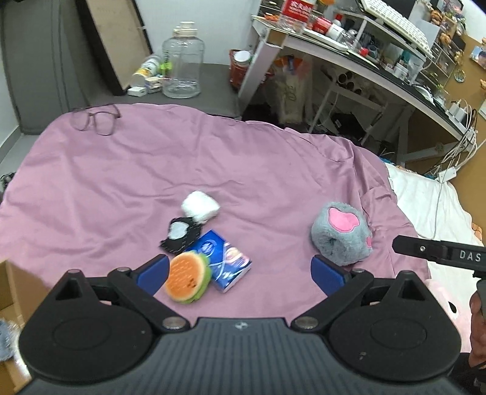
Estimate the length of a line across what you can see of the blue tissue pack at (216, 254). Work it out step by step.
True size ≈ 7.5 cm
Endpoints: (200, 236), (238, 280)
Apparent size = √((238 − 200)² + (280 − 236)²) = 58 px
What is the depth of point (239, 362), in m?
0.045
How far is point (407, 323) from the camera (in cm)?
4.8
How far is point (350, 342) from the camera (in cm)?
4.7
